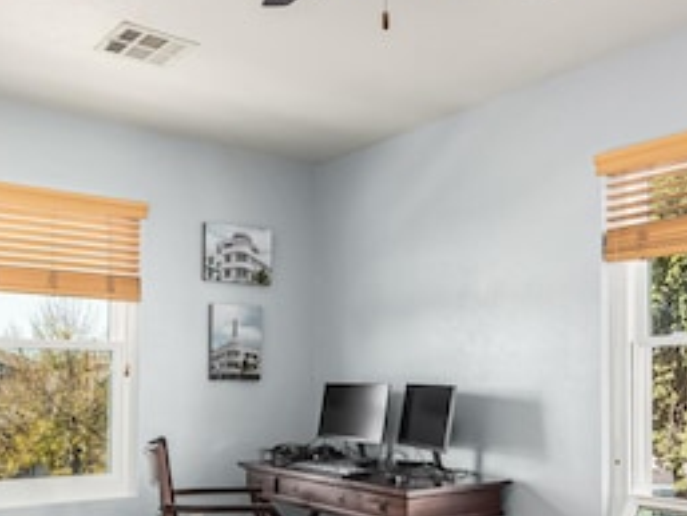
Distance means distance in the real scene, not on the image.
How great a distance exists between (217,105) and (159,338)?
1228 mm

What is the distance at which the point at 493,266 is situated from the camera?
387 cm

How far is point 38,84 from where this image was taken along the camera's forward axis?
12.4 feet

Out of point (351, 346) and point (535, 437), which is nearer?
point (535, 437)

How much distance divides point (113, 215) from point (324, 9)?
1737mm

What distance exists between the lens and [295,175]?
5024 mm

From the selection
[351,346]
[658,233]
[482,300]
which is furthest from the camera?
[351,346]

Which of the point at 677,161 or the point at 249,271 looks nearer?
the point at 677,161

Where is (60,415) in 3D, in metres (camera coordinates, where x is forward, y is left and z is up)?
(4.04, 1.42, -0.79)

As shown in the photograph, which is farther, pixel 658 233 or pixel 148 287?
pixel 148 287

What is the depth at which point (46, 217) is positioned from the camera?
4.04 meters

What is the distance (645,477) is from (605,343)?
21.8 inches

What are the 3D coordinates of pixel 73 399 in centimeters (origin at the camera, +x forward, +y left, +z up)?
(409, 136, -72)

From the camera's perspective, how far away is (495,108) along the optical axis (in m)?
3.97

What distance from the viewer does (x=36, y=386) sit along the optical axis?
3987 mm

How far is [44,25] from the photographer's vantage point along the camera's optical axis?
318 centimetres

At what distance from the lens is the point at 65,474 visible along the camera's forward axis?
402 centimetres

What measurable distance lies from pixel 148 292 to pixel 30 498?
3.88 ft

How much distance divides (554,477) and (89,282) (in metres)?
2.40

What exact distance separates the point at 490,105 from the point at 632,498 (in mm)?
1897

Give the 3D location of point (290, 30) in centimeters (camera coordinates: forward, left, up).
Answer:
(325, 20, 84)

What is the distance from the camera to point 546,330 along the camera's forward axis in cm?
358

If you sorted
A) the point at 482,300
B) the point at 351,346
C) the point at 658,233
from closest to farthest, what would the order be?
1. the point at 658,233
2. the point at 482,300
3. the point at 351,346
